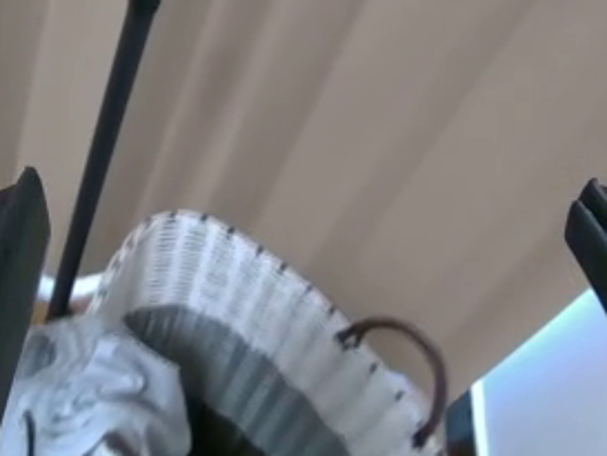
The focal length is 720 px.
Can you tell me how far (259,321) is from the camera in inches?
34.47

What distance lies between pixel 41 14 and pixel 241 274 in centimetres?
38.8

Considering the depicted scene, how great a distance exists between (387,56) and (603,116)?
0.319 metres

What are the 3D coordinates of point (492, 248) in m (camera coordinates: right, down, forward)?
(0.311, 0.034, 1.218)

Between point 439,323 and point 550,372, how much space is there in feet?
0.784

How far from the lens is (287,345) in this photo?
86.4 centimetres

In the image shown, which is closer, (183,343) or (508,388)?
(183,343)

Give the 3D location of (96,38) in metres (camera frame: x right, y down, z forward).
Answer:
(-0.251, -0.230, 0.879)

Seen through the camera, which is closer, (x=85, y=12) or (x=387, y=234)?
(x=85, y=12)

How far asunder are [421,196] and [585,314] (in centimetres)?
29.7

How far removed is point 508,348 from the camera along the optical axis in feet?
4.102

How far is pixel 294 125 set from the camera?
99.6 cm

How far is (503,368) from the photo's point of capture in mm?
1240

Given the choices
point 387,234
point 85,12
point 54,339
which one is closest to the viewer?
point 54,339

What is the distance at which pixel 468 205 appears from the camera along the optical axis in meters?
1.139

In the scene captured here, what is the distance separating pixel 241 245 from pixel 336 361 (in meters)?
0.169

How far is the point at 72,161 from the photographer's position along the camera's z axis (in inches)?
40.63

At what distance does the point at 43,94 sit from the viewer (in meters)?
0.942

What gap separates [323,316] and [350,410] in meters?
0.117

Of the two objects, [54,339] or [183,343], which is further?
[183,343]

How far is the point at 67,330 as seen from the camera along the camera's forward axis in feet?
1.884

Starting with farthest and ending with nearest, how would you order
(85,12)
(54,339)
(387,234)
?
(387,234) > (85,12) > (54,339)

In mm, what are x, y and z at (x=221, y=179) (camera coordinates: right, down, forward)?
(-119, -71, 1066)
